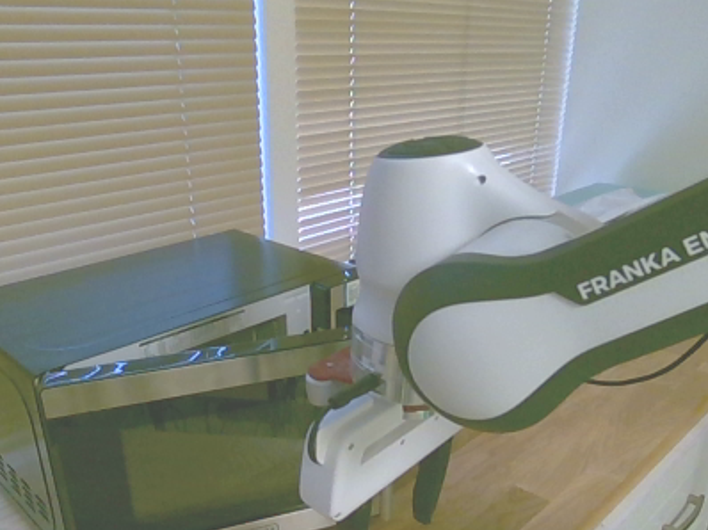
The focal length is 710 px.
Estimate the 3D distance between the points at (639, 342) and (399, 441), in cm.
23.9
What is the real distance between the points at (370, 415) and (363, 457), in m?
0.035
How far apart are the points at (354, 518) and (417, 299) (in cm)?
23.6
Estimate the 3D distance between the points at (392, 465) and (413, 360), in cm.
18.0
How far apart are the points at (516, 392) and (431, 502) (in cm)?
30.1
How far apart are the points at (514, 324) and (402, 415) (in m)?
0.194
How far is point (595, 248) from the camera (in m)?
0.323
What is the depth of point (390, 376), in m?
0.496
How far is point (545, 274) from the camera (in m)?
0.335
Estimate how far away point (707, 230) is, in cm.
29.8
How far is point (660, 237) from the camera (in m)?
0.307
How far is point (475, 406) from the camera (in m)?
0.366
